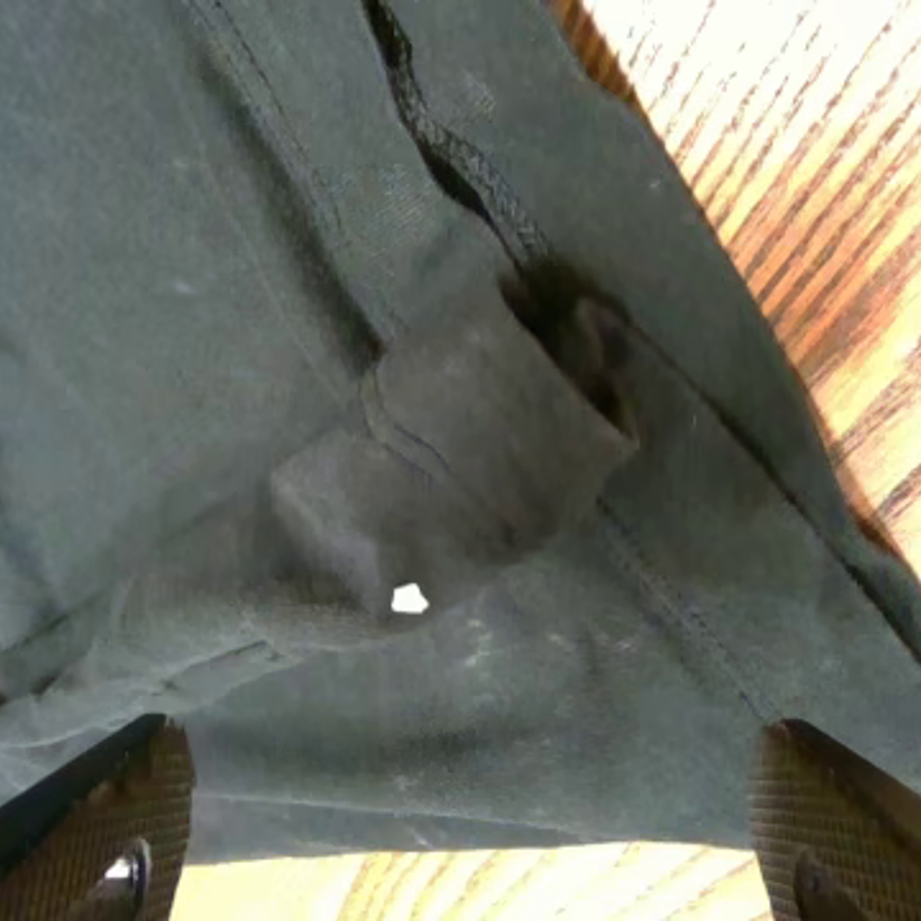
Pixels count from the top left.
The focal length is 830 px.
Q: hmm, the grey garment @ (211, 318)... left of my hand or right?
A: left
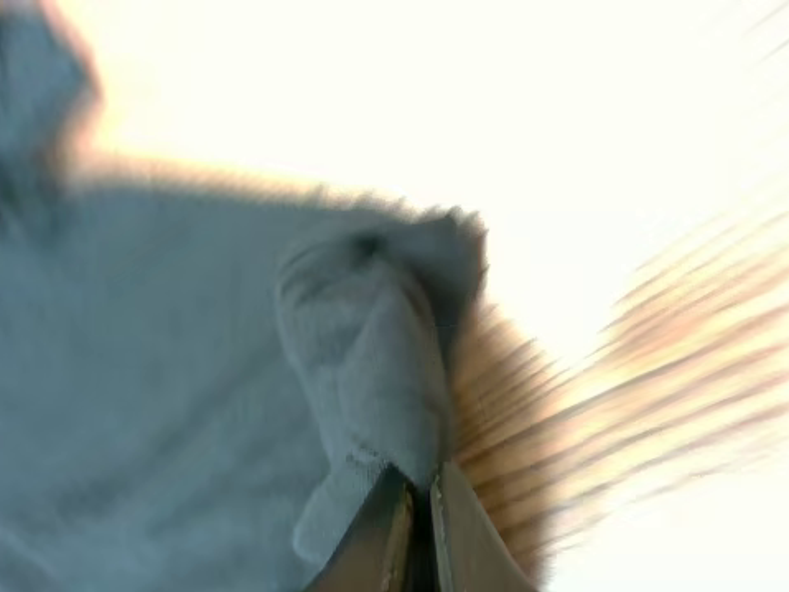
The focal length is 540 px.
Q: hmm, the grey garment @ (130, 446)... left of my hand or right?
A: left
